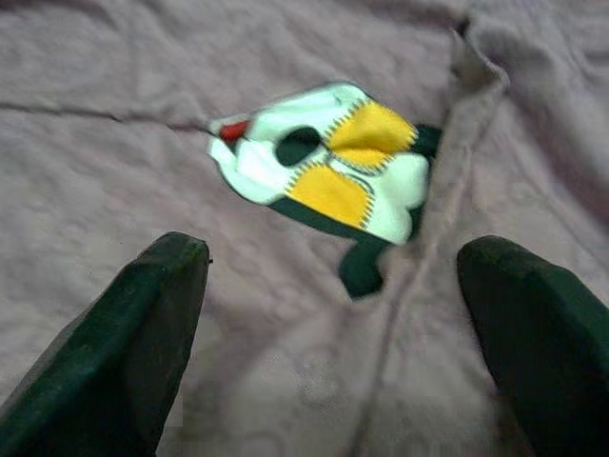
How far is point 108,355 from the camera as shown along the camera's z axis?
56 millimetres

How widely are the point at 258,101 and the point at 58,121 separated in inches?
3.52

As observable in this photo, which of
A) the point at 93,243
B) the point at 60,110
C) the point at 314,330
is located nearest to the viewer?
the point at 314,330

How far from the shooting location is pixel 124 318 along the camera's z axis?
0.198ft

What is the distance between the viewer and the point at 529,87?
0.612ft

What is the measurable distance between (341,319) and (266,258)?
3.6 centimetres

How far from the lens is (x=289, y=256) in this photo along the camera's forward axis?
5.38 inches

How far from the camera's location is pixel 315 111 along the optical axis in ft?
0.565

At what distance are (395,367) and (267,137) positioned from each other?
11.1 cm

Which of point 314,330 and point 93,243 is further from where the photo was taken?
point 93,243

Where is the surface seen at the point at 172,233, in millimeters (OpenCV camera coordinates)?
(-33, 2, 98)

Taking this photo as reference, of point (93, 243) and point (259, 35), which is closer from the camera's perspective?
point (93, 243)

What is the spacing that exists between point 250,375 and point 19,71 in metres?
0.195

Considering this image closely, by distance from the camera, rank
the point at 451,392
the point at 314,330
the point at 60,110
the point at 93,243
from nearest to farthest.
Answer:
the point at 451,392 < the point at 314,330 < the point at 93,243 < the point at 60,110

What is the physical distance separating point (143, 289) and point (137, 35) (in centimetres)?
18.7

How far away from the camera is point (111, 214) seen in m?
0.145

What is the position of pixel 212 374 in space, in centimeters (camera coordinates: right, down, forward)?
(-2.5, 4.1, 10.6)

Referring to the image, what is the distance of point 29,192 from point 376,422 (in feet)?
0.488

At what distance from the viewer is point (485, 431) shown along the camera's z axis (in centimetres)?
8.2

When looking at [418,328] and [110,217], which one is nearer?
[418,328]

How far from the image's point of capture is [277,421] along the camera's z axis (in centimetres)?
9.5

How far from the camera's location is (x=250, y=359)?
0.356ft

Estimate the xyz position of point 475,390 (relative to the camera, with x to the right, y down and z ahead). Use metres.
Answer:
(0.038, 0.037, 0.085)
